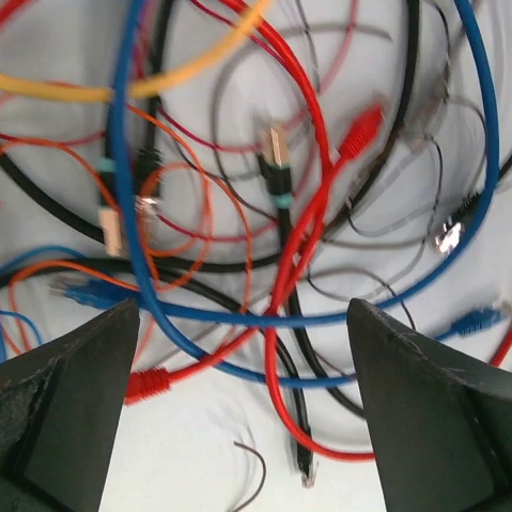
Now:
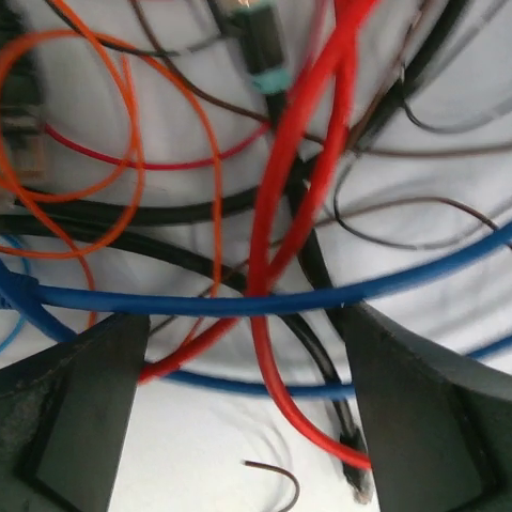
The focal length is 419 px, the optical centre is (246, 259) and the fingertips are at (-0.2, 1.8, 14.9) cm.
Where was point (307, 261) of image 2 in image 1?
[290, 301]
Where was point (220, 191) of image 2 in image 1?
[250, 256]
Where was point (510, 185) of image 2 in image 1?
[398, 266]
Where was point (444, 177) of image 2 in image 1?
[365, 259]
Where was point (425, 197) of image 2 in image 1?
[355, 270]
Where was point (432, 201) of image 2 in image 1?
[358, 272]
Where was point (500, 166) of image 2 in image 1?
[393, 255]
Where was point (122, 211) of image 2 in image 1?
[193, 264]
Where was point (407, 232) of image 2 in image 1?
[344, 289]
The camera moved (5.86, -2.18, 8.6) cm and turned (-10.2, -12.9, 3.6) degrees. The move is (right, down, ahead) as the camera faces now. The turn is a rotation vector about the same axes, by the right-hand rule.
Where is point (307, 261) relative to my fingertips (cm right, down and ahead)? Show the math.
Match in image 1: (290, 301)
Lens distortion: small
Without the rotation = (290, 301) rotated by (10.2, 12.9, -3.6) degrees = (390, 220)
Disparity in x = 390 − 307 = 83 px
Pixels from centre = 390 − 246 = 144 px
Depth = (focal length × move right − pixels from centre × move ahead) / disparity = (419 × 5.86 − 144 × 8.6) / 83 = (2455.34 − 1238.4) / 83 = 1216.94 / 83 = 14.7 cm
Right of the camera = (x − centre x) × depth / focal length = (307 − 246) × 14.7 / 419 = 2.1 cm
Down from the camera = (y − centre y) × depth / focal length = (261 − 259) × 14.7 / 419 = 0.1 cm
From the fingertips = (right, down, depth) − fingertips = (2.1, 0.1, 14.7) − (-0.2, 1.8, 14.9) = (2.3, -1.7, -0.2) cm
Between the fingers? maybe
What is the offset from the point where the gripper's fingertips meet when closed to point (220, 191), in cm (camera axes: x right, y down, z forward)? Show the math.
Match in image 1: (250, 256)
Lens distortion: small
Without the rotation = (250, 256) rotated by (10.2, 12.9, -3.6) degrees = (345, 176)
Disparity in x = 345 − 220 = 125 px
Pixels from centre = 345 − 246 = 99 px
Depth = (focal length × move right − pixels from centre × move ahead) / disparity = (419 × 5.86 − 99 × 8.6) / 125 = (2455.34 − 851.4) / 125 = 1603.94 / 125 = 12.8 cm
Right of the camera = (x − centre x) × depth / focal length = (220 − 246) × 12.8 / 419 = -0.8 cm
Down from the camera = (y − centre y) × depth / focal length = (191 − 259) × 12.8 / 419 = -2.1 cm
From the fingertips = (right, down, depth) − fingertips = (-0.8, -2.1, 12.8) − (-0.2, 1.8, 14.9) = (-0.6, -3.9, -2.1) cm
Between the fingers? no
